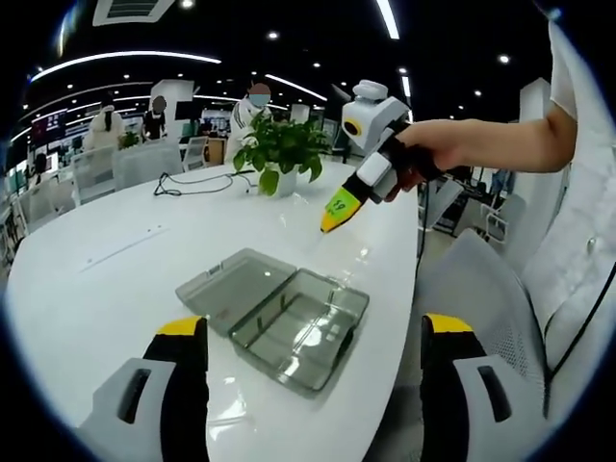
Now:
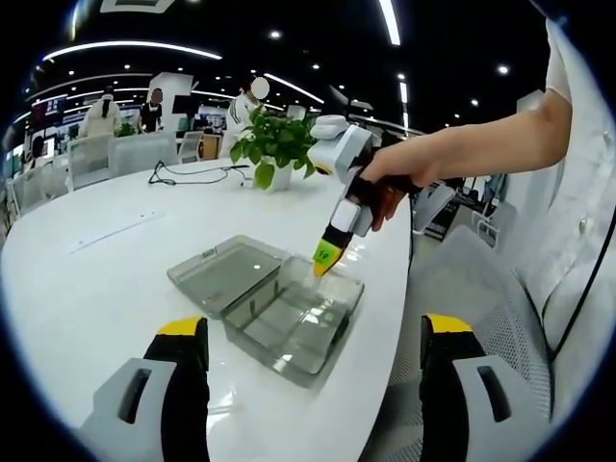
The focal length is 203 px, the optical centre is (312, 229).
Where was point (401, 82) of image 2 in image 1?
[403, 76]
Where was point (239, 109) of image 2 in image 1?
[242, 113]
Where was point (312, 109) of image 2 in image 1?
[315, 107]
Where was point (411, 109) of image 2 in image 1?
[414, 103]
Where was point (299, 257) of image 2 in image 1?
[305, 271]
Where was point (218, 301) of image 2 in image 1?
[226, 319]
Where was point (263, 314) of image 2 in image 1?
[269, 328]
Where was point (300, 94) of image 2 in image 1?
[303, 93]
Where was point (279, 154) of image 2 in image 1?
[283, 160]
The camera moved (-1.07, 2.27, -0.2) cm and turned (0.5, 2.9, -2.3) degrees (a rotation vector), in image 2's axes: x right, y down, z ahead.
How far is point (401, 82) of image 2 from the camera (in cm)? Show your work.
Match in image 1: (403, 76)
Lens distortion: too large to triangulate
Depth by eye ≈ 318.5 cm
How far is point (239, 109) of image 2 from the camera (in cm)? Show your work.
Match in image 1: (242, 113)
Lens distortion: too large to triangulate
Depth by eye ≈ 128.6 cm
